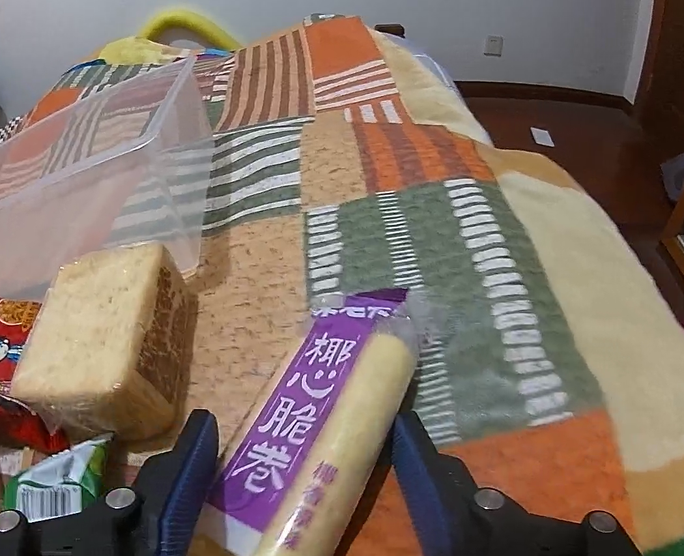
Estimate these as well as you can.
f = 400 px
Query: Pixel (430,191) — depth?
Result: About 18.8 cm.
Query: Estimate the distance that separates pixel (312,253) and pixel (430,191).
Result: About 6.5 cm.
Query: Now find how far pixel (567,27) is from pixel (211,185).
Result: About 193.3 cm.
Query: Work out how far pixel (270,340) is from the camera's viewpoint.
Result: About 15.4 cm.
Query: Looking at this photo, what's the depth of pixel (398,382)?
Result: About 10.9 cm.
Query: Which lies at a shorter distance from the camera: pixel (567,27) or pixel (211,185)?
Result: Pixel (211,185).
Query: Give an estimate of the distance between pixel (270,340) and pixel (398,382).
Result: About 6.3 cm.
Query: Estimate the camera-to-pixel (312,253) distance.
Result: About 18.0 cm.
